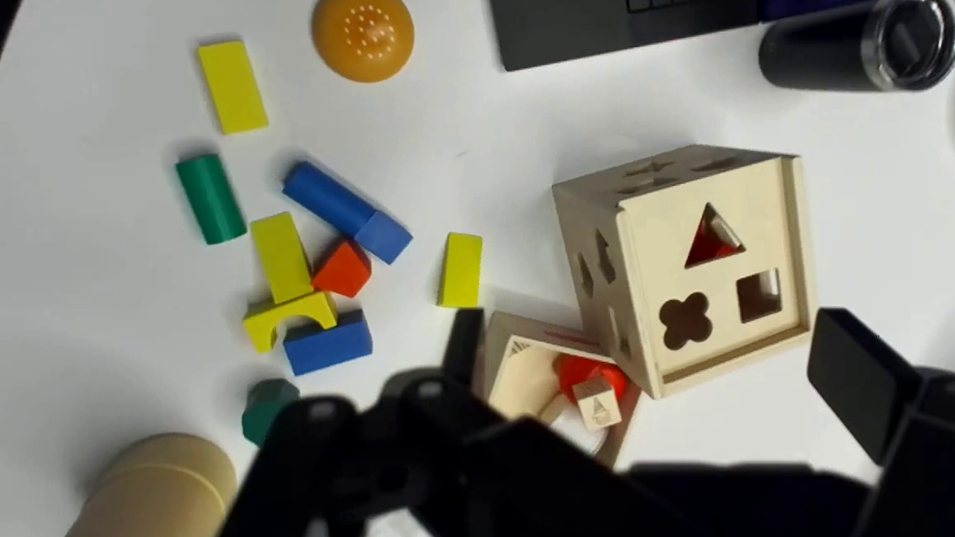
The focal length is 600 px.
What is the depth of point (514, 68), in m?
0.480
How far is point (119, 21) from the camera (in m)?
0.401
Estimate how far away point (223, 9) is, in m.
0.415
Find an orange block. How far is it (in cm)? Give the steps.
Pixel: (344, 270)
Edges: (327, 291), (361, 248)
Apparent size = √((361 − 327)² + (291 − 248)²) = 55 px
Real size ≈ 4.1 cm
Distance from the camera = focal length × real size / apparent size = 600 × 4.1 / 55 = 44.7 cm
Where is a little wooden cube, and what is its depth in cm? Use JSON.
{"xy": [598, 405], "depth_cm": 49.8}
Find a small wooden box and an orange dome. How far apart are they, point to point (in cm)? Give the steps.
Small wooden box: at (722, 280), depth ≈ 44.4 cm
Orange dome: at (363, 30), depth ≈ 42.2 cm
Offset in the image plane ≈ 31.2 cm
Depth offset = 44.4 − 42.2 = 2.2 cm
Distance = √(offset in the image plane² + depth offset²) = √(31.2² + 2.2²) = 31.3 cm
